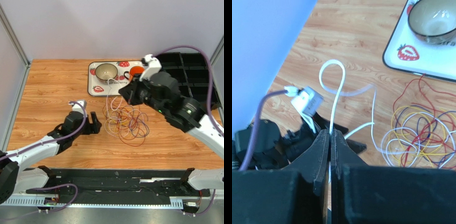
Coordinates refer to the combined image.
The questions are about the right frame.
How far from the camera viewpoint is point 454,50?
1.641 feet

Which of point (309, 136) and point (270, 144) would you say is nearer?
point (270, 144)

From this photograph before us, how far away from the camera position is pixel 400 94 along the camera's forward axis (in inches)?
20.71

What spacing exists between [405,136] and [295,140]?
10.56 inches

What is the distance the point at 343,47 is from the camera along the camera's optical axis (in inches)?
25.81

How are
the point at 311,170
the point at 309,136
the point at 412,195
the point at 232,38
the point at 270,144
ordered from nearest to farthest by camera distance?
the point at 412,195 → the point at 311,170 → the point at 270,144 → the point at 309,136 → the point at 232,38

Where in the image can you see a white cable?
(332, 61)

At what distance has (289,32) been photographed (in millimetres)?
766

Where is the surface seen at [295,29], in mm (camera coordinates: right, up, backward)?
(-194, 325, -777)

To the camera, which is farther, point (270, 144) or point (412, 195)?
point (270, 144)

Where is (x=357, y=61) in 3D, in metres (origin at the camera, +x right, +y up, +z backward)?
(0.039, 0.156, -0.617)

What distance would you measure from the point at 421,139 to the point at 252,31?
2.036ft

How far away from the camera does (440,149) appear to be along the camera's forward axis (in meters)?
0.449

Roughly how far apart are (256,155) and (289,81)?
471mm

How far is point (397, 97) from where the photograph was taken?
527 mm

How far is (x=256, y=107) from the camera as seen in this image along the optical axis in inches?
30.49

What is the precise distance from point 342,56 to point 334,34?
0.106m

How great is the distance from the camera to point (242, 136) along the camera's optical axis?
0.289m
